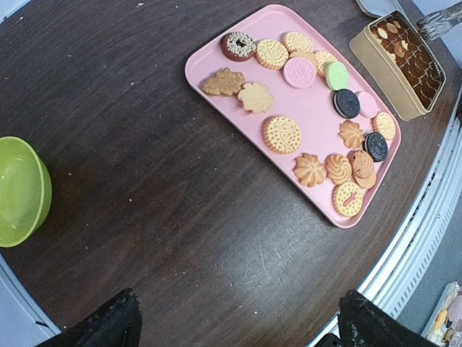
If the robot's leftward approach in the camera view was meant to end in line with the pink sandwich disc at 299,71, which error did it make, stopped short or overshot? overshot
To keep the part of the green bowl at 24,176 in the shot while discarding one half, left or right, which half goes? right
